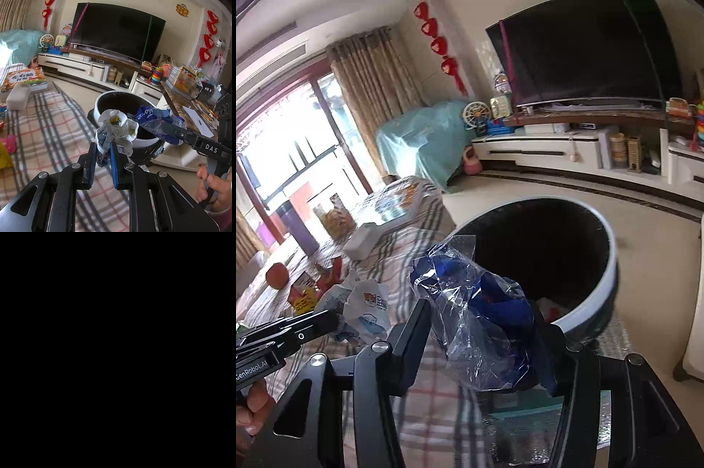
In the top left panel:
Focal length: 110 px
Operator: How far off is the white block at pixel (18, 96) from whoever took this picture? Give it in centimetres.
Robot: about 17.2 centimetres
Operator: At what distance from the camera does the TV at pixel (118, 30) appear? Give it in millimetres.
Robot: about 1084 millimetres
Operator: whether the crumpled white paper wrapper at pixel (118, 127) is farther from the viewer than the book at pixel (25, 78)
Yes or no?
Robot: no
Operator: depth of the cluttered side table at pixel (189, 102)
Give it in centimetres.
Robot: about 81.8 centimetres
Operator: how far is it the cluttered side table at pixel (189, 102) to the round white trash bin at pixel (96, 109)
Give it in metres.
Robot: about 0.910 metres
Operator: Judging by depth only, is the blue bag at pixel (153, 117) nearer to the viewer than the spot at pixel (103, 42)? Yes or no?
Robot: yes
